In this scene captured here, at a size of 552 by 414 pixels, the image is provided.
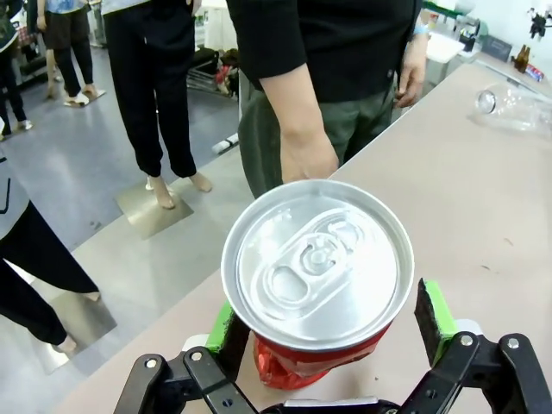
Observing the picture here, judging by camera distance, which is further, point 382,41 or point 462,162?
point 382,41

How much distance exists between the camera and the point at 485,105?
0.420m

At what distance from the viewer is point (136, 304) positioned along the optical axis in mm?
1093

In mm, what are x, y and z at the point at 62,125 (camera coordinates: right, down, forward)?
(-1737, -702, 2050)

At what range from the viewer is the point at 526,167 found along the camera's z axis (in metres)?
0.363

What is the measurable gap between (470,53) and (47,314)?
7.526 feet

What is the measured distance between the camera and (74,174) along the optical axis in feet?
5.323

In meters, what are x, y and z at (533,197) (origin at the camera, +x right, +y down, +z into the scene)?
(0.335, -0.019, 0.311)

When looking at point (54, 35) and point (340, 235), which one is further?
point (54, 35)

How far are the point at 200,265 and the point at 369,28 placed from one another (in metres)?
1.072

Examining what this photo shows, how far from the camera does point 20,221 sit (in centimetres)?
60.4

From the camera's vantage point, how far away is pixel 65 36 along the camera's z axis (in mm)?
1846

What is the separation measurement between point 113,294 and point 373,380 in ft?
3.944

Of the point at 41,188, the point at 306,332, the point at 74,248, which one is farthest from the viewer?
the point at 41,188

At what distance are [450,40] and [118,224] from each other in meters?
1.742

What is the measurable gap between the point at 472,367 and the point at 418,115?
1.430ft

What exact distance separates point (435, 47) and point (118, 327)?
5.065ft

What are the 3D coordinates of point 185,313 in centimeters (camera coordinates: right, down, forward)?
(-6.0, 6.6, 19.2)

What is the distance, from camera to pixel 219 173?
1656 millimetres

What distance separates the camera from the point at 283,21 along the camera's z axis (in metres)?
0.345

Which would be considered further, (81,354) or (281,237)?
(81,354)

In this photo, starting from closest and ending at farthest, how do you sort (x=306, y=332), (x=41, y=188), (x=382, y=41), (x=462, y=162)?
(x=306, y=332) < (x=462, y=162) < (x=382, y=41) < (x=41, y=188)

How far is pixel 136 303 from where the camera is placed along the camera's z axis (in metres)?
1.096
